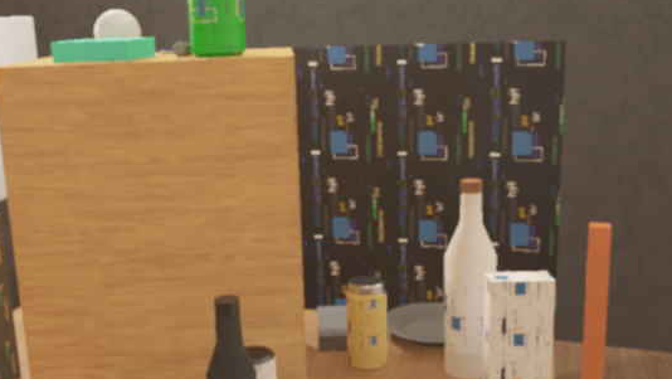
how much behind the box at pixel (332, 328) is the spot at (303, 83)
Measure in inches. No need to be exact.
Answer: 15 inches
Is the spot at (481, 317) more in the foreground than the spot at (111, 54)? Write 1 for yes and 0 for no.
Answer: 0
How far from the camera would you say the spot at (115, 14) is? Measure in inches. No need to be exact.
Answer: 46 inches
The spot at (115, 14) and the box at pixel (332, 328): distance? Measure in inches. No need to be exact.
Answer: 24 inches
